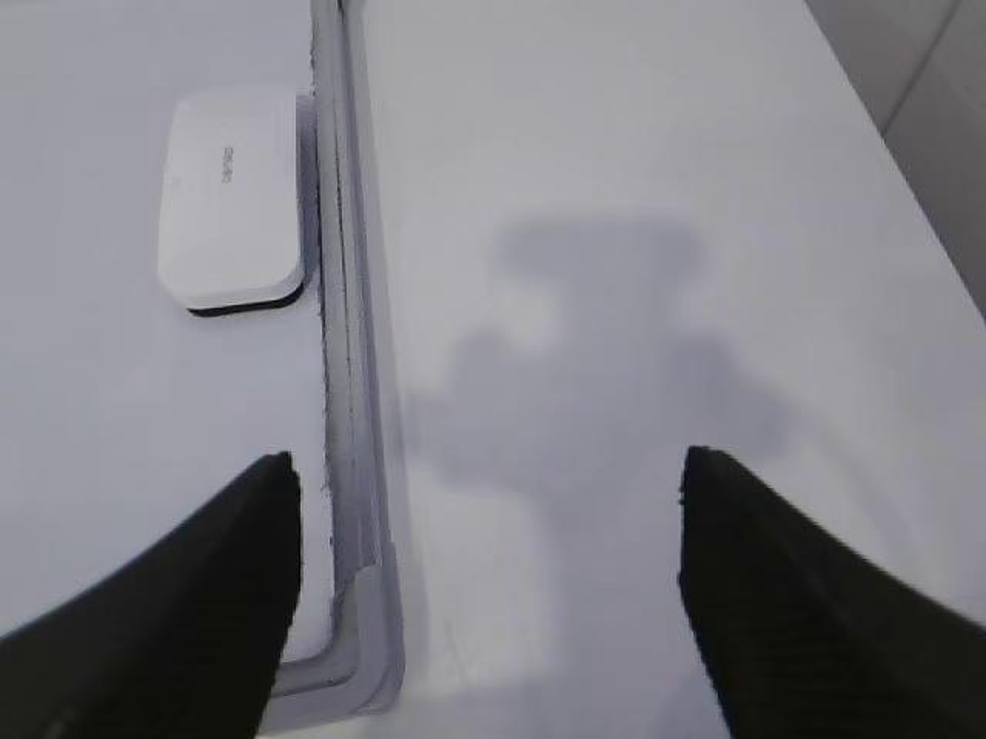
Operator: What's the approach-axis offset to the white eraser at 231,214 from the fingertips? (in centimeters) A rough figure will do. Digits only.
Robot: 25
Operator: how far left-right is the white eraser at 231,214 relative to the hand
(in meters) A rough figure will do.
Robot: 0.11 left
